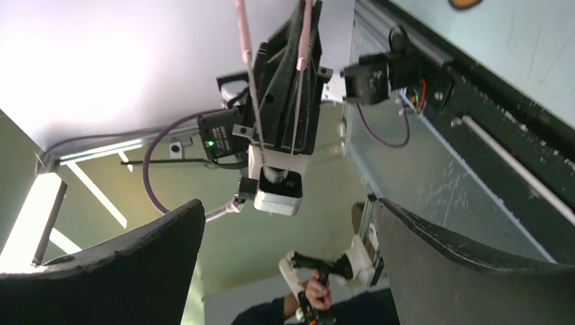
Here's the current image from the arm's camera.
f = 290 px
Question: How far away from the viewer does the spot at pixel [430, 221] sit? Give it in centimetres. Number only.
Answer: 64.9

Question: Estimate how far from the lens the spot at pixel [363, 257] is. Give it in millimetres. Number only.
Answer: 1099

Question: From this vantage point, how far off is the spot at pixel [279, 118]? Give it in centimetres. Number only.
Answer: 26.0

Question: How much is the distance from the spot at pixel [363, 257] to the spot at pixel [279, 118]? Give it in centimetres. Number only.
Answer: 97.1

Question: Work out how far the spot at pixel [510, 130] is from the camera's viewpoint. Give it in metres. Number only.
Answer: 0.401

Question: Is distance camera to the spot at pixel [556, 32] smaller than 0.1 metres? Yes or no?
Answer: No.

